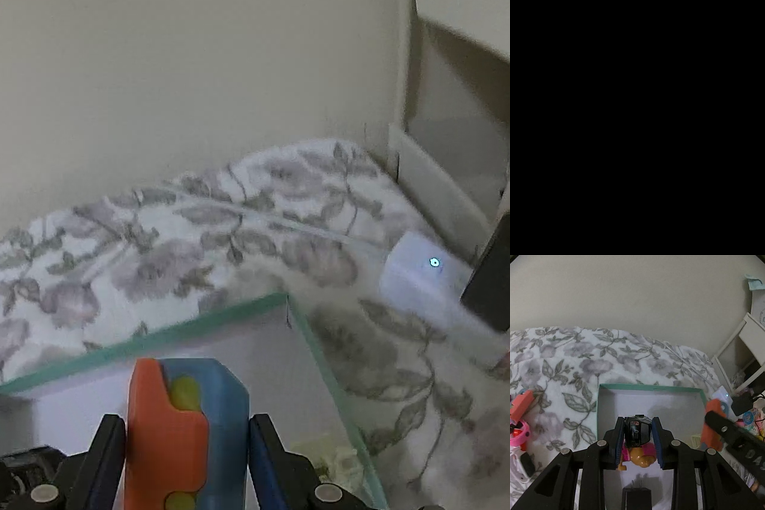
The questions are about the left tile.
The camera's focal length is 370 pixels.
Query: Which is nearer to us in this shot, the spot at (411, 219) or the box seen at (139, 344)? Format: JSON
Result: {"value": "box seen at (139, 344)"}
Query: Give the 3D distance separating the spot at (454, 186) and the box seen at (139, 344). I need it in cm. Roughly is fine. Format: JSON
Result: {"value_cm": 34}
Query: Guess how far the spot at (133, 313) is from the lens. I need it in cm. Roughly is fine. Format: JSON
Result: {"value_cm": 26}
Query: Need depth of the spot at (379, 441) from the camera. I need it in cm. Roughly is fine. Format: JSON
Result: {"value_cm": 19}
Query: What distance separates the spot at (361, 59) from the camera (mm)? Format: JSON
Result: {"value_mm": 375}
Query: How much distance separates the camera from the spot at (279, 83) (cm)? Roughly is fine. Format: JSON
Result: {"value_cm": 37}
